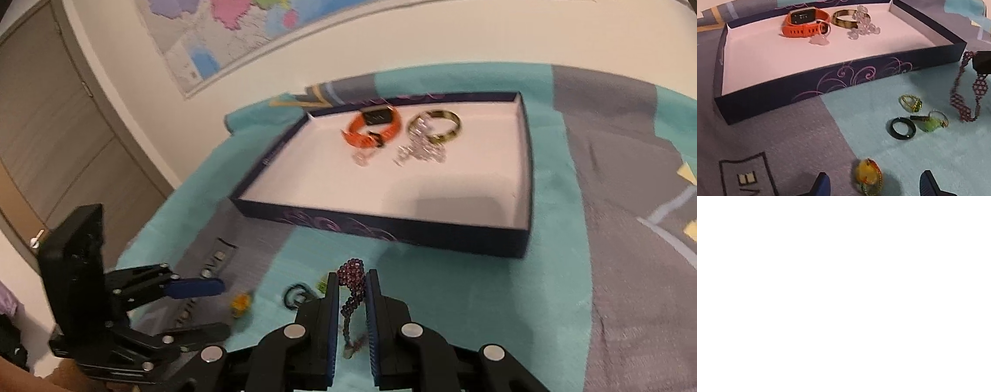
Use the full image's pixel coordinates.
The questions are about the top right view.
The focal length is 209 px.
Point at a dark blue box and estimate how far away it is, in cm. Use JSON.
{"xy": [838, 77], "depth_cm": 18.3}
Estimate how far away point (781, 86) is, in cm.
15.7
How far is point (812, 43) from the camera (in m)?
0.244
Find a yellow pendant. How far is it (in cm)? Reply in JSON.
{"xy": [868, 178], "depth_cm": 13.3}
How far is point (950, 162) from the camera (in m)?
0.159
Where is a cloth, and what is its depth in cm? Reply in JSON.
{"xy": [966, 93], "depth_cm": 22.3}
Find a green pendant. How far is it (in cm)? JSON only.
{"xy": [932, 123], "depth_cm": 17.7}
